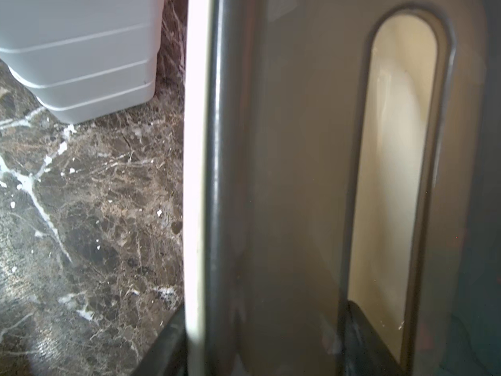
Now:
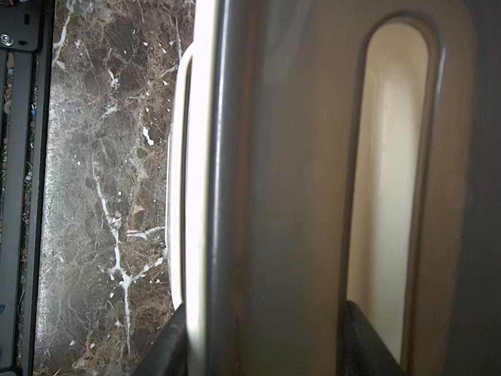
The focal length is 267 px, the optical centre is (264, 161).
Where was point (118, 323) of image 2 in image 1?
[40, 233]
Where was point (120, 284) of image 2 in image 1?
[20, 188]
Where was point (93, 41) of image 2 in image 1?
out of view
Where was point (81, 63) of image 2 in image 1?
out of view
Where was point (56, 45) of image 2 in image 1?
out of view
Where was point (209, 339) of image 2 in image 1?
moved
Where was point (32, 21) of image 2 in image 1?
out of view
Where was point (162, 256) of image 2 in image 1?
[66, 140]
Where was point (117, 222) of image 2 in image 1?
out of view
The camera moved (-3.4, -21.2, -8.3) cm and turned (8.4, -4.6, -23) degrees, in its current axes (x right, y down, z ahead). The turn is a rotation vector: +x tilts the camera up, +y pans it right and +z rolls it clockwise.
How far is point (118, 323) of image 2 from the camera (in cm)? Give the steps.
In image 1: (40, 233)
Lens distortion: small, but non-square pixels can throw off triangulation
Depth by eye ≈ 41.1 cm
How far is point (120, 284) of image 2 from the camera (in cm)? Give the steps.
In image 1: (20, 188)
Lens distortion: small, but non-square pixels can throw off triangulation
Depth by eye ≈ 41.7 cm
